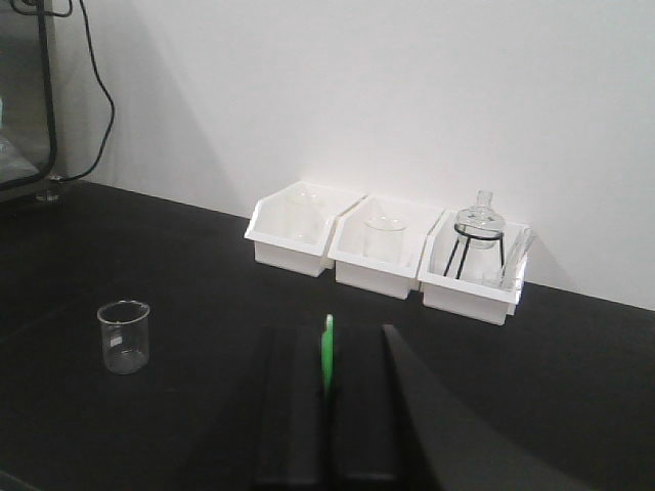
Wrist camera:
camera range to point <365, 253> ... 89 cm
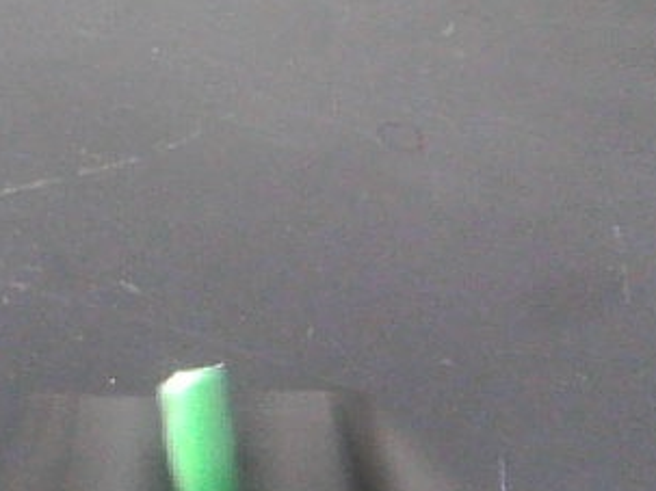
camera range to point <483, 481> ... 22 cm
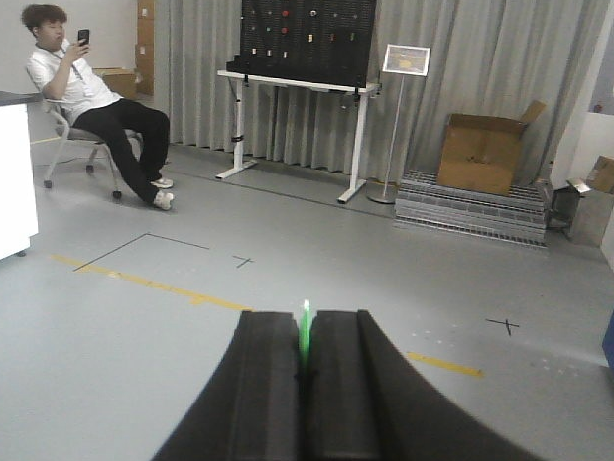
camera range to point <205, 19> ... 429 cm
